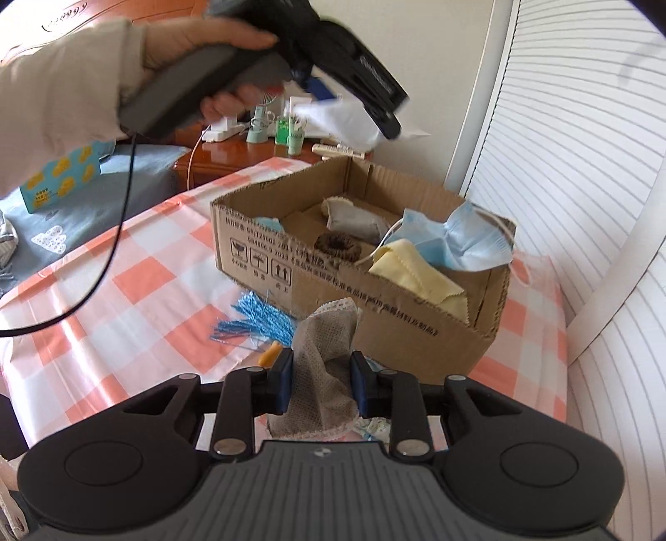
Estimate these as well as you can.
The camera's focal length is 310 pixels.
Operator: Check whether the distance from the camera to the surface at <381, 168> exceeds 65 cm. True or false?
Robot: false
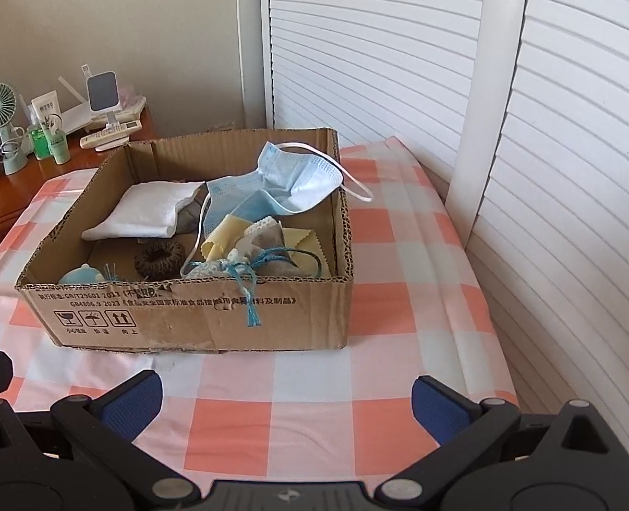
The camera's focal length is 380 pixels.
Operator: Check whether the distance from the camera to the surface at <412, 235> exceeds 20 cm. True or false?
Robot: true
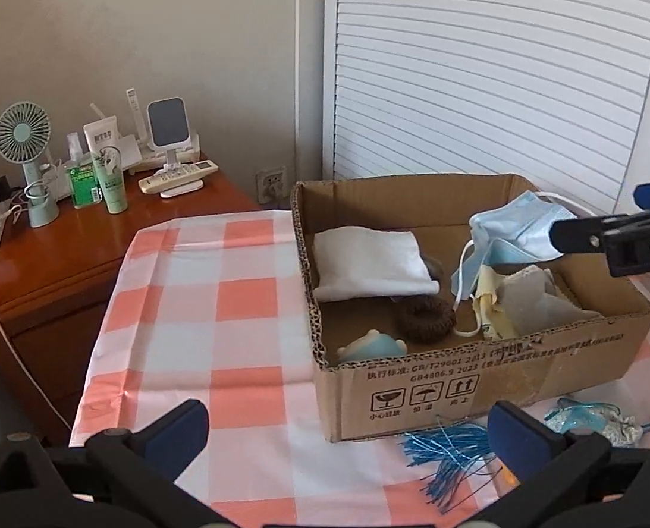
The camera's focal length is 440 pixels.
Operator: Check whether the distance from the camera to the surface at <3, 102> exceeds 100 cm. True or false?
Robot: false
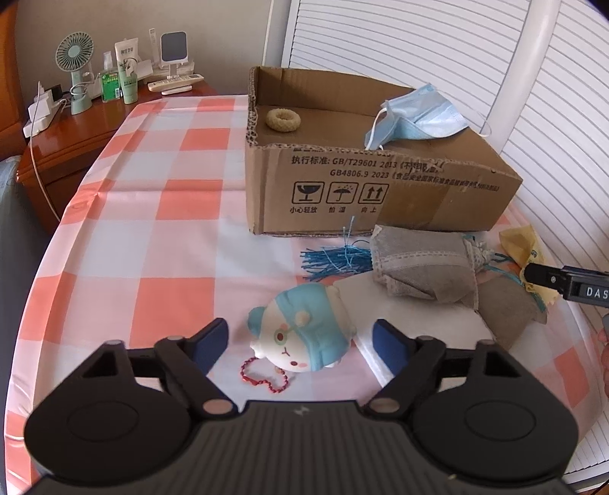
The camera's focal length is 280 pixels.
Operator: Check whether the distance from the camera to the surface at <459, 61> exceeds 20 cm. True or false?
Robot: true
